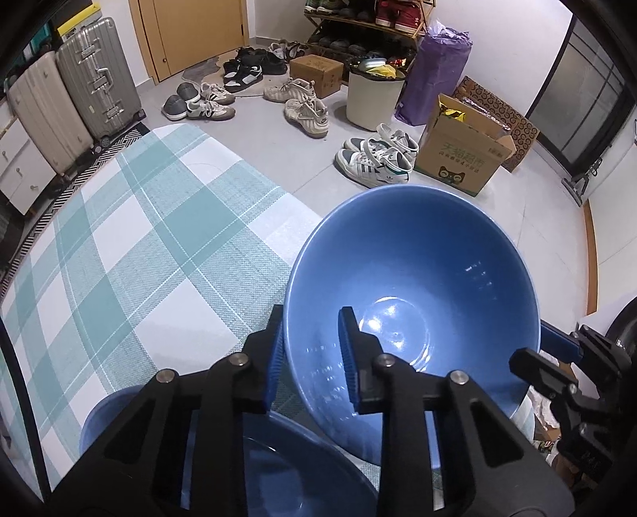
1. Distance from camera to pixel [159, 111] minus distance to the blue bowl at [418, 286]: what is it?
1.12 m
2. The blue bowl at [418, 286] is how far from pixel [159, 111]?
1.95 m
3. What's farther from the viewpoint: pixel [392, 179] or the counter at [139, 247]?
Pixel [392, 179]
4. Which is more close to camera, pixel [365, 88] or pixel [246, 294]?
Pixel [246, 294]
